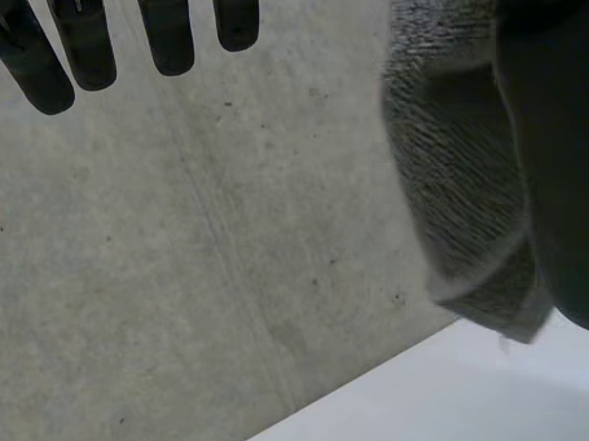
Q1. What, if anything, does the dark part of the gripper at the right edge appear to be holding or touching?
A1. It appears to be holding or touching a grey, textured cloth.

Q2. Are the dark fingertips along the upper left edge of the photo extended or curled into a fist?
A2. Extended

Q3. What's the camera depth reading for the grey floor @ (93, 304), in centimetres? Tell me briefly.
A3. Depth: 59.9 centimeters.

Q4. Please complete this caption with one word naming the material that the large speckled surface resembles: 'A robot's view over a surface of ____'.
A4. Concrete

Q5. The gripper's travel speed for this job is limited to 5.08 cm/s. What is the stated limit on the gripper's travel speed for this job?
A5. 5.08 cm/s

